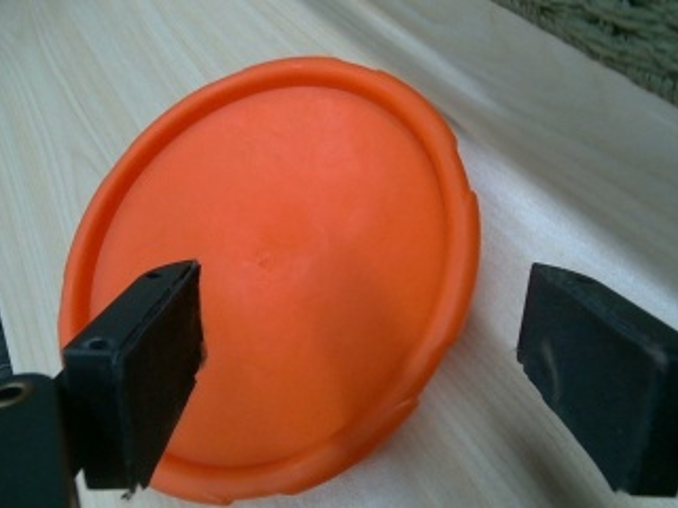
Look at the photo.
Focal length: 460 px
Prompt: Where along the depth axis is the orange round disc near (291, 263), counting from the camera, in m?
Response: I'd estimate 0.157m.

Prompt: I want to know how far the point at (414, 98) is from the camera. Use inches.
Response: Its depth is about 5.6in.

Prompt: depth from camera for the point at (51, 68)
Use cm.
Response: Close to 27.4cm.

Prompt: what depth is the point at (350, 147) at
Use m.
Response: 0.157m.

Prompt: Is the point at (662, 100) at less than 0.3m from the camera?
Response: Yep.

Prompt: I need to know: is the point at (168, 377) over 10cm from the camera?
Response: Nope.

